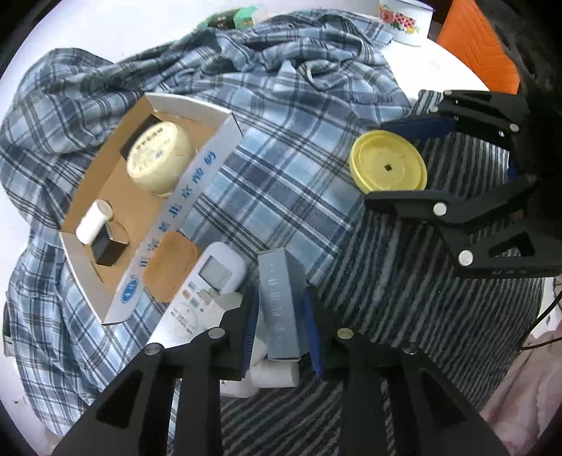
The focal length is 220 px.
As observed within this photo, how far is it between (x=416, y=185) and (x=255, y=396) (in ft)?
0.639

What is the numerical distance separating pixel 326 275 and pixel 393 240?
0.060 metres

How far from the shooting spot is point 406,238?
0.130 m

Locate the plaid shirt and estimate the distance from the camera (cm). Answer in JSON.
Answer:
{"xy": [299, 158], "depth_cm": 19.1}

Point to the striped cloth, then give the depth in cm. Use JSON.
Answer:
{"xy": [404, 316], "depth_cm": 11.9}

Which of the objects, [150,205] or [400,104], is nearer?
[400,104]

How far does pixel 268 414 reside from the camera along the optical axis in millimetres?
116

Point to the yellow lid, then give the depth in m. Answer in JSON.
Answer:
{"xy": [388, 165], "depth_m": 0.133}

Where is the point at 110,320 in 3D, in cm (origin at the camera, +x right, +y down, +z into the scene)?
(-17.0, 8.3, 15.2)

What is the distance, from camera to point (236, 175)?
198 mm

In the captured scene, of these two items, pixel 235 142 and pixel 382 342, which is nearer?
pixel 382 342

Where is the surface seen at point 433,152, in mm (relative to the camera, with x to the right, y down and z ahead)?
(119, -66, 128)

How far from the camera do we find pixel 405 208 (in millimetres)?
103

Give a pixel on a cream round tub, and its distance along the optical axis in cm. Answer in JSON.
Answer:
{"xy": [160, 160], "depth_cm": 15.9}

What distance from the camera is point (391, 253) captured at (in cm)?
12.4

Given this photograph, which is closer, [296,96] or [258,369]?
[258,369]

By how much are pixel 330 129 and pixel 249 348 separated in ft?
0.636

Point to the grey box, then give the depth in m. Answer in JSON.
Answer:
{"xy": [281, 302], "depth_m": 0.116}

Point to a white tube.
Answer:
(93, 219)

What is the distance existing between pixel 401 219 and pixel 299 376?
0.124m

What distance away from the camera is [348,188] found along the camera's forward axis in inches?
6.93

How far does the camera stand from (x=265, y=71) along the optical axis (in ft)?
0.747

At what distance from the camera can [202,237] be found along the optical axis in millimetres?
189
